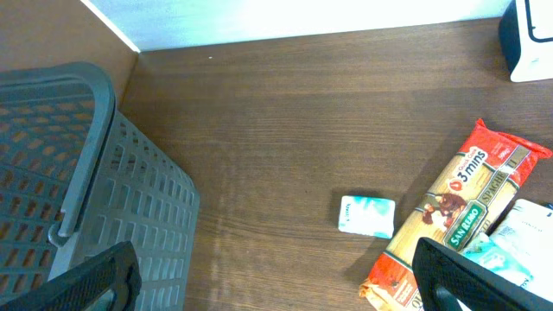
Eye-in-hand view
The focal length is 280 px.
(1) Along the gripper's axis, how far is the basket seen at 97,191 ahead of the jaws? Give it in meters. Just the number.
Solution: 0.135
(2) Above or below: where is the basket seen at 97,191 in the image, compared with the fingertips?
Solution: above
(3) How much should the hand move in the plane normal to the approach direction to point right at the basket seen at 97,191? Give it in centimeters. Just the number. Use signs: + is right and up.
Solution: -15.8, -6.3
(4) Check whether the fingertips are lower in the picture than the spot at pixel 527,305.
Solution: no
